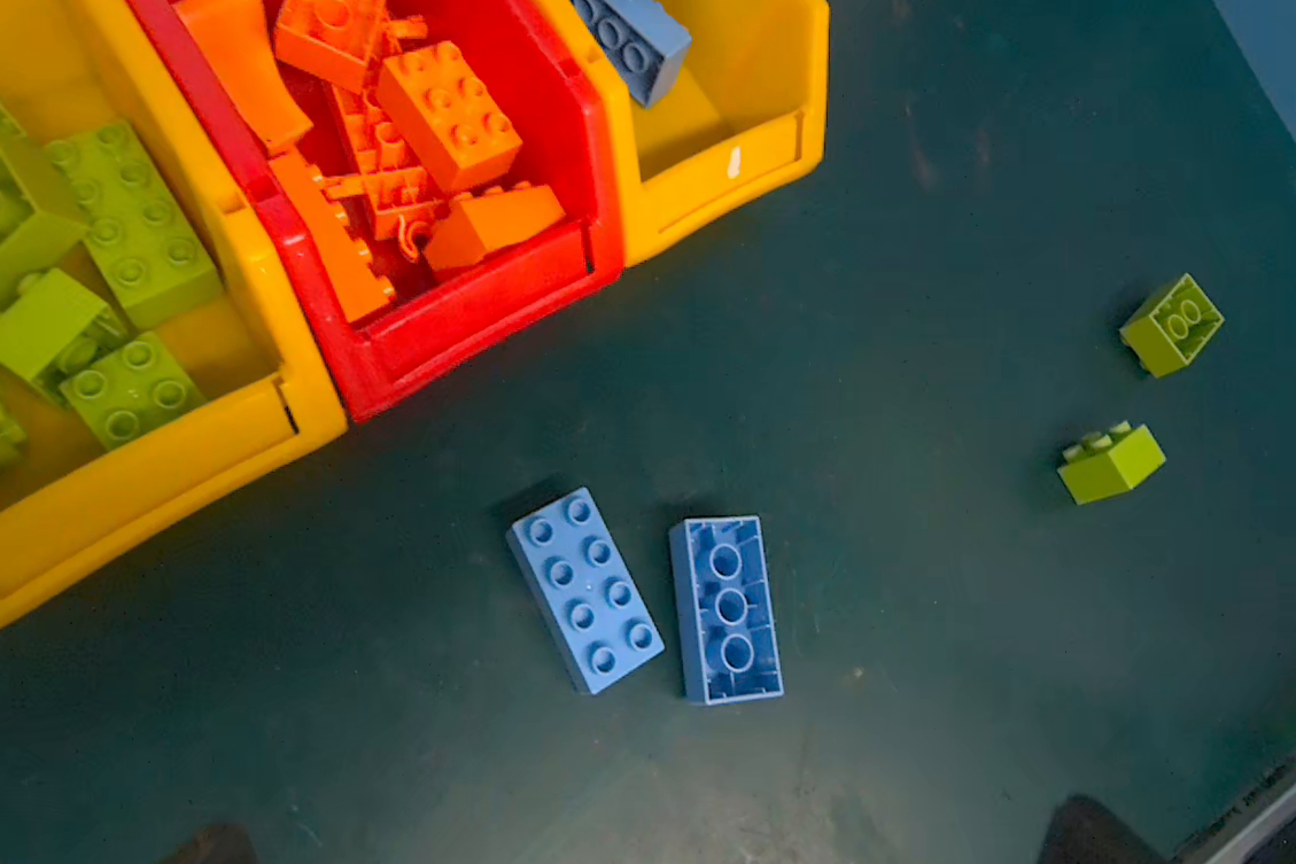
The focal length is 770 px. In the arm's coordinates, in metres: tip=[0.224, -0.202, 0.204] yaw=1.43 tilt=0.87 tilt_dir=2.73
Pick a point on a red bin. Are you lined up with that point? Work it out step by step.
Red bin: at (481, 337)
Going straight down, the gripper lands at: (459, 749)
Offset right in the image ≈ -0.006 m (as if seen from straight overhead; perspective puts the point's pixel right of the landing spot)
Offset up in the image ≈ 0.127 m
Image right, in the arm's axes = (cos(yaw), sin(yaw)) = (cos(1.43), sin(1.43)) = (0.140, 0.990)
Image up, in the arm's axes = (-sin(yaw), cos(yaw)) = (-0.990, 0.140)
Move = offset right × image right + offset up × image up = -0.006 × (0.140, 0.990) + 0.127 × (-0.990, 0.140) = (-0.127, 0.012) m
New position = tip + move = (0.224, -0.202) + (-0.127, 0.012) = (0.097, -0.190) m
Length of the move = √((-0.127)² + 0.012²) = 0.128 m
Lined up (within 0.02 m)? 0.128 ≥ 0.02, so no
